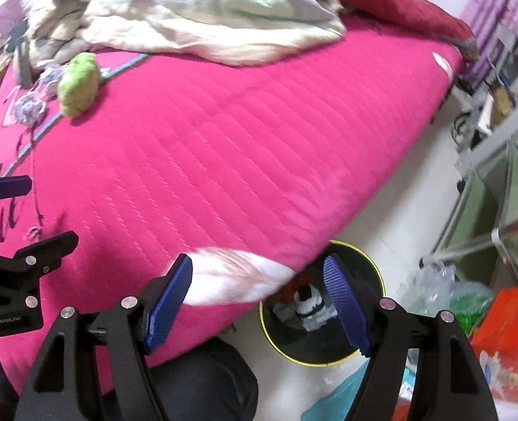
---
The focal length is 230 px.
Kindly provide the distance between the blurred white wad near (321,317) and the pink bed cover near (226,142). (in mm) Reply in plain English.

Roughly 503 mm.

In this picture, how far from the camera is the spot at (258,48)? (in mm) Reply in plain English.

I'd say 206 mm.

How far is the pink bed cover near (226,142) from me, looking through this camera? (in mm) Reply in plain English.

Maybe 193 mm.

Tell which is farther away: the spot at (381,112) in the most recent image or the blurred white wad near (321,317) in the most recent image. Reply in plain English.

The blurred white wad near (321,317) in the most recent image lies farther out.

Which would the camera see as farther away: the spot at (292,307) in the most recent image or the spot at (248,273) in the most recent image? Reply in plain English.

The farther one is the spot at (292,307) in the most recent image.

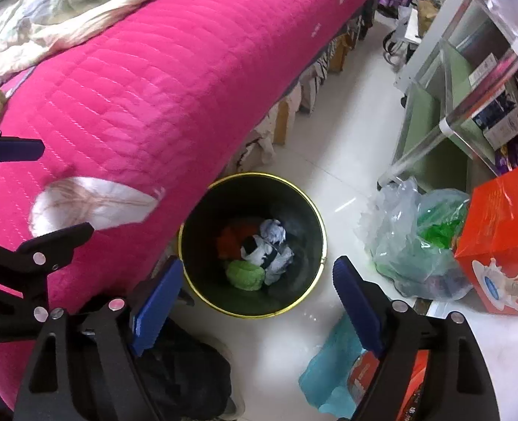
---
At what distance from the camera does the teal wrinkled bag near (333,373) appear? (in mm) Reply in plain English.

Approximately 413 mm.

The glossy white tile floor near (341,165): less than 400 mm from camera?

No

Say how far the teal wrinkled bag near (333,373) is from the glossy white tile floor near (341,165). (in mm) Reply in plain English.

579 mm

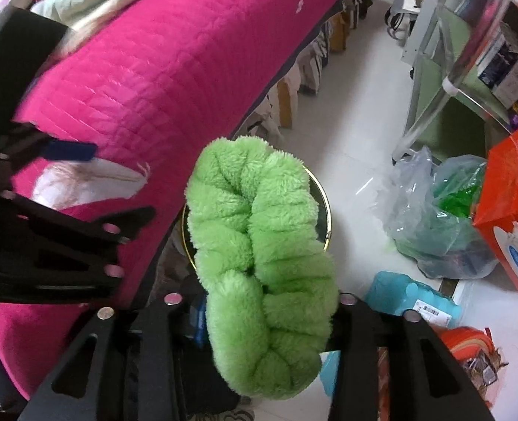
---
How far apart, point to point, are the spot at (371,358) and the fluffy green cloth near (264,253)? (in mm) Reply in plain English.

~50 mm

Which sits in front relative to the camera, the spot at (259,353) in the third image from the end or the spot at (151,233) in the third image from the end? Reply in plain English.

The spot at (151,233) in the third image from the end, by the look of it.

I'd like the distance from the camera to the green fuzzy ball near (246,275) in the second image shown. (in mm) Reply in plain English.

The green fuzzy ball near (246,275) in the second image shown sits about 508 mm away.

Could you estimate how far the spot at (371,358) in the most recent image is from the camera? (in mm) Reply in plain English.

I'd estimate 51 mm.

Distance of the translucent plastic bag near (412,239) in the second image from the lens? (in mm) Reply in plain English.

It's about 367 mm away.

